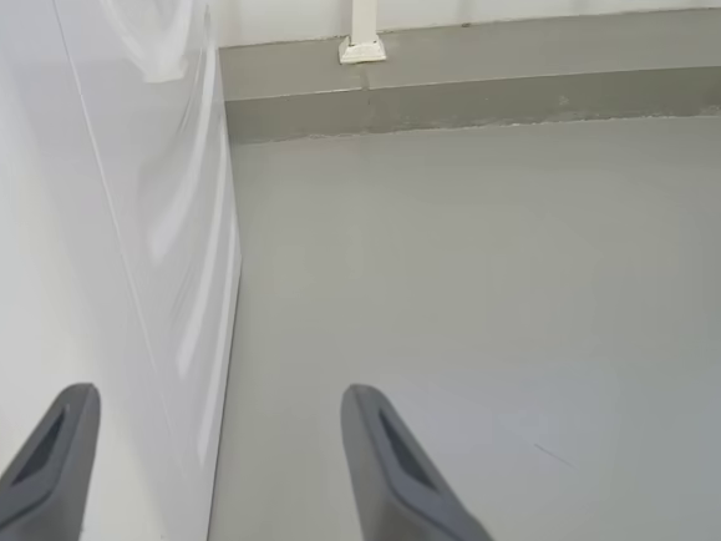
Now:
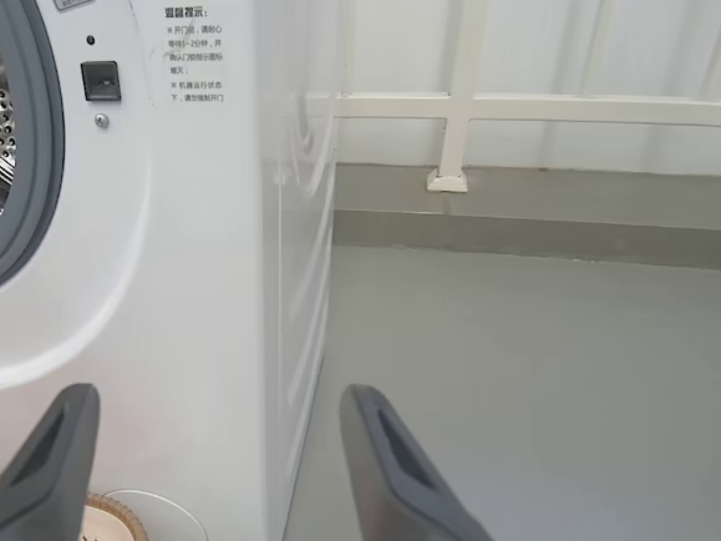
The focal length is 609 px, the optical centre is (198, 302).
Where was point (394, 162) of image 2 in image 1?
[300, 37]
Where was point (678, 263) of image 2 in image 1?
[624, 113]
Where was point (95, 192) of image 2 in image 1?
out of view
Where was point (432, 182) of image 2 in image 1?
[345, 53]
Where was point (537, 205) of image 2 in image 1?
[465, 65]
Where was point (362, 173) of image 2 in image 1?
[263, 54]
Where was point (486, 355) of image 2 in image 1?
[428, 250]
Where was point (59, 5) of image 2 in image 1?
out of view
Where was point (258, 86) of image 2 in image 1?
out of view
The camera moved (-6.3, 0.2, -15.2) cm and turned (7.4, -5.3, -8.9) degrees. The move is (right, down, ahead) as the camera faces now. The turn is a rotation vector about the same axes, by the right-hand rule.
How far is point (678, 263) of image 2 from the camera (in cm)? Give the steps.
Match in image 1: (624, 113)
Lens distortion: too large to triangulate
Estimated depth ~ 96.3 cm
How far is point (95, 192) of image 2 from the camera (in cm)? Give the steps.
Match in image 1: out of view, so can't triangulate
Estimated depth ~ 37.6 cm
